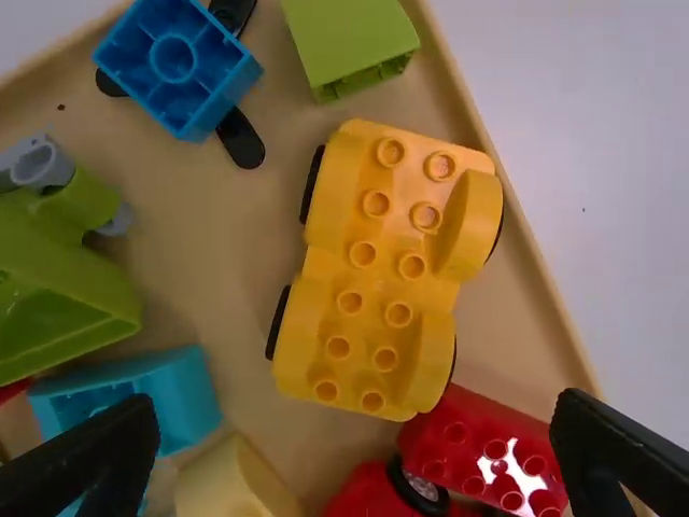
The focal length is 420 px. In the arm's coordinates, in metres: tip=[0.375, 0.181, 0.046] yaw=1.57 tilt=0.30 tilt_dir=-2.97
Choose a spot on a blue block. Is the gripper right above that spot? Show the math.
Blue block: at (168, 53)
Spot straight below the gripper: (363, 344)
Offset right in the picture ≈ -0.056 m
Offset up in the picture ≈ 0.090 m
Picture right, in the arm's axes = (cos(yaw), sin(yaw)) = (cos(1.57), sin(1.57)) = (0.001, 1.000)
Picture up, in the arm's axes = (-sin(yaw), cos(yaw)) = (-1.000, 0.001)
Move = offset right × picture right + offset up × picture up = -0.056 × (0.001, 1.000) + 0.090 × (-1.000, 0.001) = (-0.090, -0.056) m
New position = tip + move = (0.375, 0.181) + (-0.090, -0.056) = (0.285, 0.125) m
Distance to move = √((-0.090)² + (-0.056)²) = 0.106 m
Lined up (within 0.02 m)? 0.106 ≥ 0.02, so no
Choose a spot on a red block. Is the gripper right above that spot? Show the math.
Red block: at (481, 449)
Spot straight below the gripper: (363, 344)
Offset right in the picture ≈ 0.042 m
Offset up in the picture ≈ -0.042 m
Picture right, in the arm's axes = (cos(yaw), sin(yaw)) = (cos(1.57), sin(1.57)) = (0.001, 1.000)
Picture up, in the arm's axes = (-sin(yaw), cos(yaw)) = (-1.000, 0.001)
Move = offset right × picture right + offset up × picture up = 0.042 × (0.001, 1.000) + (-0.042) × (-1.000, 0.001) = (0.042, 0.042) m
New position = tip + move = (0.375, 0.181) + (0.042, 0.042) = (0.417, 0.223) m
Distance to move = √(0.042² + 0.042²) = 0.059 m
Lined up (within 0.02 m)? 0.059 ≥ 0.02, so no
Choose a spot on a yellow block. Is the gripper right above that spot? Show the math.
Yellow block: at (405, 212)
Spot straight below the gripper: (363, 344)
Offset right in the picture ≈ 0.013 m
Offset up in the picture ≈ 0.044 m
Picture right, in the arm's axes = (cos(yaw), sin(yaw)) = (cos(1.57), sin(1.57)) = (0.001, 1.000)
Picture up, in the arm's axes = (-sin(yaw), cos(yaw)) = (-1.000, 0.001)
Move = offset right × picture right + offset up × picture up = 0.013 × (0.001, 1.000) + 0.044 × (-1.000, 0.001) = (-0.044, 0.013) m
New position = tip + move = (0.375, 0.181) + (-0.044, 0.013) = (0.331, 0.194) m
Distance to move = √((-0.044)² + 0.013²) = 0.046 m
Lined up (within 0.02 m)? 0.046 ≥ 0.02, so no
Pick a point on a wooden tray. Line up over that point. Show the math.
Wooden tray: at (211, 252)
Spot straight below the gripper: (363, 344)
Offset right in the picture ≈ -0.058 m
Offset up in the picture ≈ 0.028 m
Picture right, in the arm's axes = (cos(yaw), sin(yaw)) = (cos(1.57), sin(1.57)) = (0.001, 1.000)
Picture up, in the arm's axes = (-sin(yaw), cos(yaw)) = (-1.000, 0.001)
Move = offset right × picture right + offset up × picture up = -0.058 × (0.001, 1.000) + 0.028 × (-1.000, 0.001) = (-0.028, -0.058) m
New position = tip + move = (0.375, 0.181) + (-0.028, -0.058) = (0.347, 0.123) m
Distance to move = √((-0.028)² + (-0.058)²) = 0.064 m
Lined up to begin with (within 0.02 m)? 0.064 ≥ 0.02, so no
